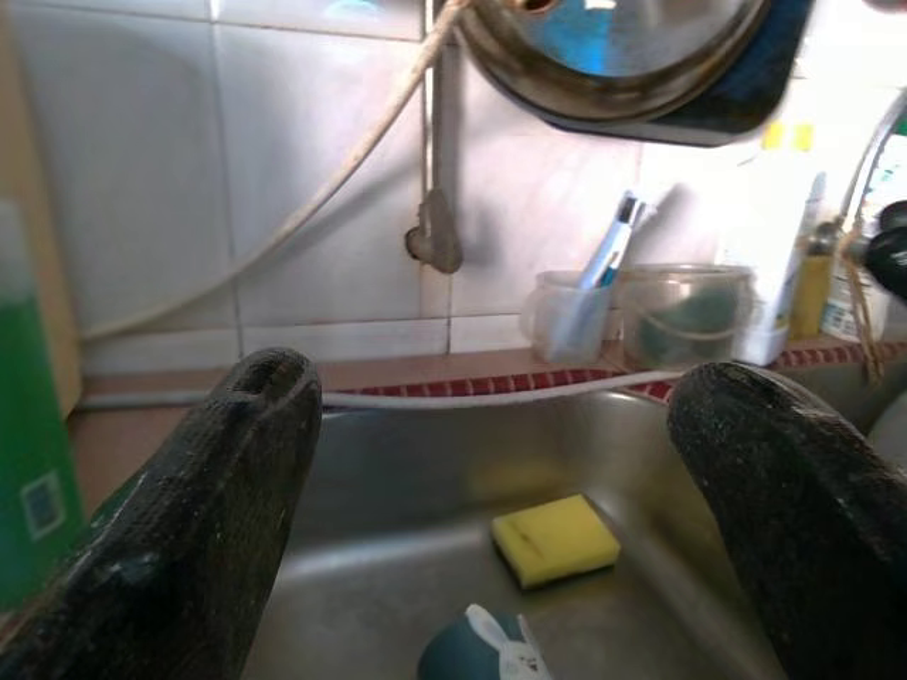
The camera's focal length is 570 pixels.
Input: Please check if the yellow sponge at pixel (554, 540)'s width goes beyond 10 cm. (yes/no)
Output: No
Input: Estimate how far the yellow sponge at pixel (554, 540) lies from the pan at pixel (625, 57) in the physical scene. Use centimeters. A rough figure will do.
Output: 40 cm
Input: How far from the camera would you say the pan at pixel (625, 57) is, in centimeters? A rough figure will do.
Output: 44 cm
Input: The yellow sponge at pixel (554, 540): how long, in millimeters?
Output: 100 mm
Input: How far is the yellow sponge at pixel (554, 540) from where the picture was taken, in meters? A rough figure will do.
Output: 0.50 m
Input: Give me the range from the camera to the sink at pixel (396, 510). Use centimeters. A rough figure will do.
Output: 49 cm
